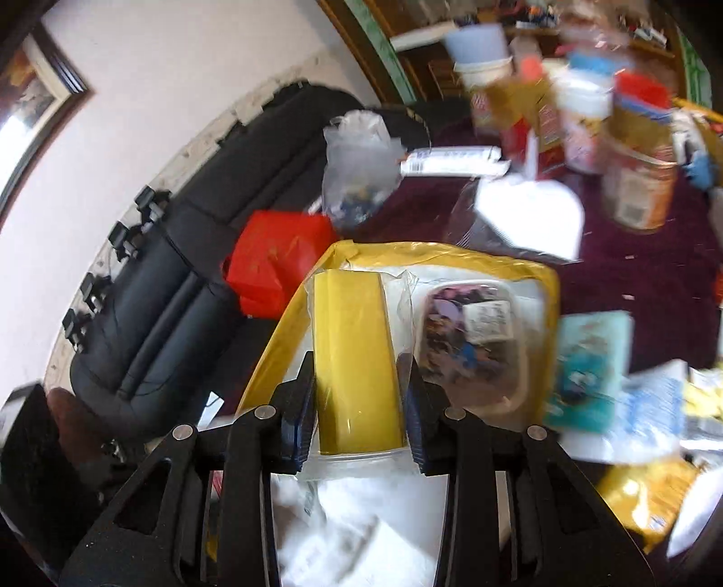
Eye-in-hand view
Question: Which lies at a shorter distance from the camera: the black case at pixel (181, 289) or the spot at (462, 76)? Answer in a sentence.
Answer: Weighing the black case at pixel (181, 289) against the spot at (462, 76) for camera distance, the nearer is the spot at (462, 76).

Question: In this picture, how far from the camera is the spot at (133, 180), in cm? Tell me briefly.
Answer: The depth of the spot at (133, 180) is 77.5 cm.

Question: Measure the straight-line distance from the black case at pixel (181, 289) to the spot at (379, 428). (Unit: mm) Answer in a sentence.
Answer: The segment joining the black case at pixel (181, 289) and the spot at (379, 428) has a length of 962 mm.

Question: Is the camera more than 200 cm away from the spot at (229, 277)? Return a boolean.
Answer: false

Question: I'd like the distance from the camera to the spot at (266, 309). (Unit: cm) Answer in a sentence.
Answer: The spot at (266, 309) has a depth from the camera of 72.9 cm.

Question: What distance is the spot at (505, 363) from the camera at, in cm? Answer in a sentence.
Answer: The spot at (505, 363) appears at a camera distance of 14.0 cm.

